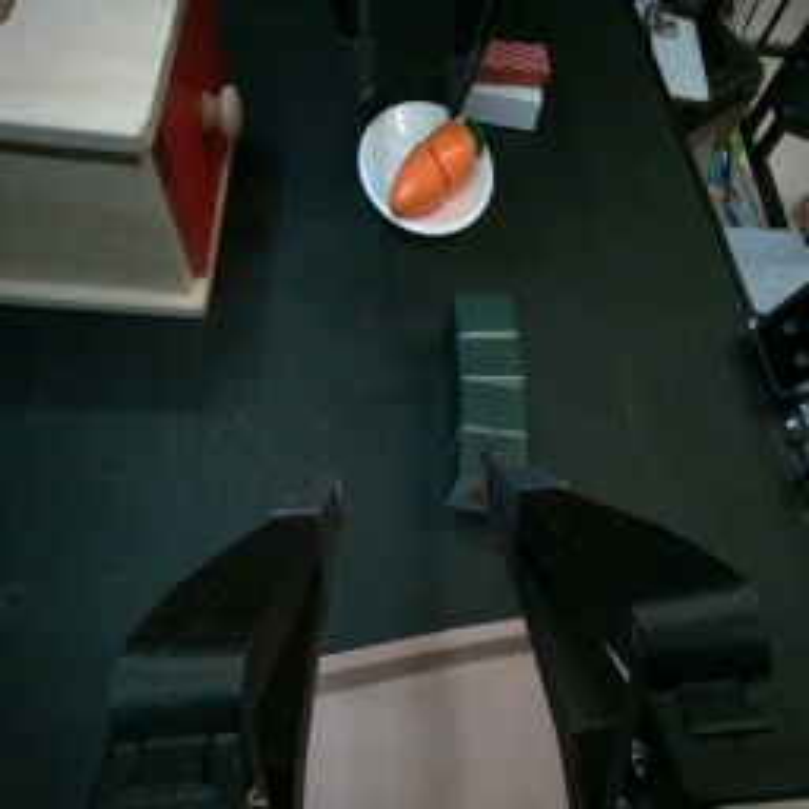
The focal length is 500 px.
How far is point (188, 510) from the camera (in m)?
0.270
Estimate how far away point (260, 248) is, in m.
0.331
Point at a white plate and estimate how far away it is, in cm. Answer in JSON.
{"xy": [390, 140], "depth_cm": 37.3}
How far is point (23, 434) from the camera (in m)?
0.275
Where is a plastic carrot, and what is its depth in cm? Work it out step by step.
Position in the image: (444, 165)
Opposite edges: (392, 212), (477, 127)
Span in pixels = √((477 − 392)² + (212 − 127)²) = 120 px
Real span ≈ 8.3 cm
Depth = focal length × real span ÷ span in pixels = 500 × 8.3 ÷ 120 = 34.6 cm
